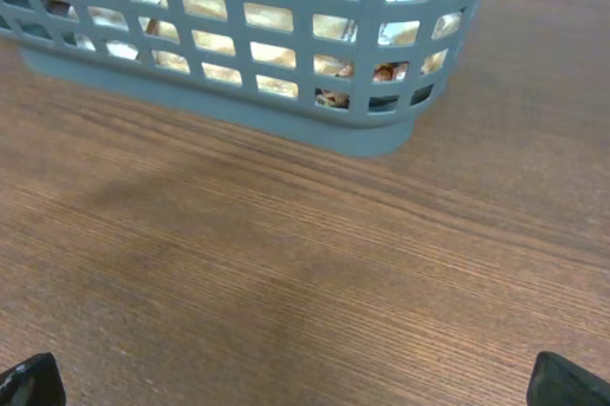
- The gripper must shift which way to line up with the container at (74,49), left or right?
- left
- Teleop check — nudging the hand 10 centimeters forward, would it still be short of the container at (74,49)?
- yes
